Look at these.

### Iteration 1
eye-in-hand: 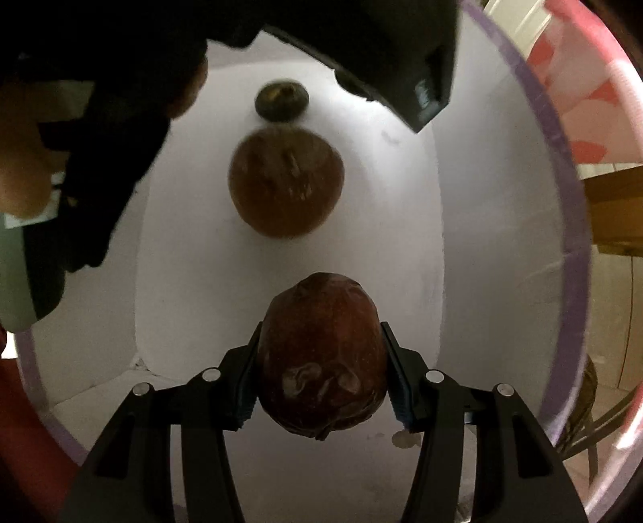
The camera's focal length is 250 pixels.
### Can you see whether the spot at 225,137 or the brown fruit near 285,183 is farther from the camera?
The spot at 225,137.


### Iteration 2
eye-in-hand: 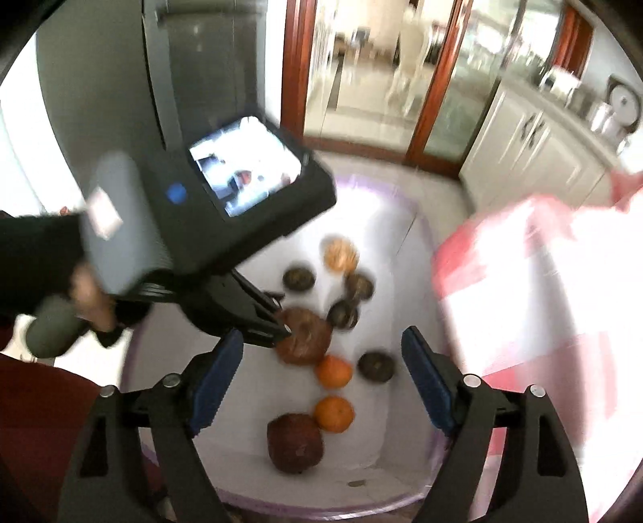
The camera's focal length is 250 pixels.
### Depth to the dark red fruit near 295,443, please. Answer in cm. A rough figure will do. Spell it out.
Nineteen centimetres.

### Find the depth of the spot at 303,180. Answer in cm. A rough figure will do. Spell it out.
Eleven centimetres.

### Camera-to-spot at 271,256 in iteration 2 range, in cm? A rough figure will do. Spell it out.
Thirty-five centimetres.

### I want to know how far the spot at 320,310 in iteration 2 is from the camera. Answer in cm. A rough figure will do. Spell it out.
Thirty-one centimetres.

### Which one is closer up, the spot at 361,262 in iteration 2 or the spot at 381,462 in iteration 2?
The spot at 381,462 in iteration 2.

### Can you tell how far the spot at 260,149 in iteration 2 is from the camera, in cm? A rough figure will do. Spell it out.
Eleven centimetres.

